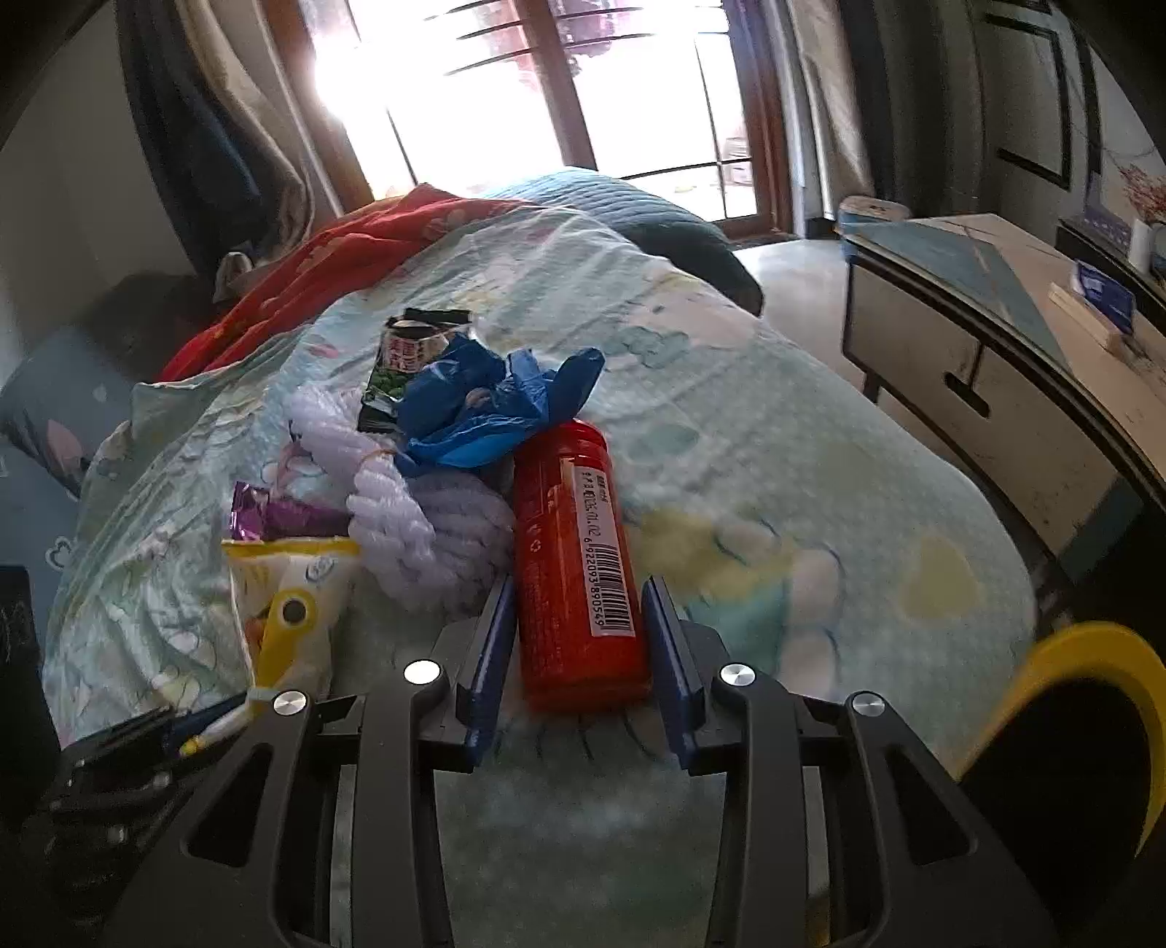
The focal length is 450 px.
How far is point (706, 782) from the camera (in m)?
0.09
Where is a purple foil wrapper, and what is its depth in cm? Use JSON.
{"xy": [256, 518], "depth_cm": 16.1}
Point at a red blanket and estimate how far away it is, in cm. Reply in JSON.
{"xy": [366, 245], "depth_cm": 41.6}
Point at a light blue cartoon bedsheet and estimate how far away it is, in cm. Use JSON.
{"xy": [844, 561], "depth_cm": 11.9}
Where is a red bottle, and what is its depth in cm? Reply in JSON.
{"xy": [584, 646], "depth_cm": 9.8}
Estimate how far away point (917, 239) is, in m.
0.55
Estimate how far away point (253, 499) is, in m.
0.17
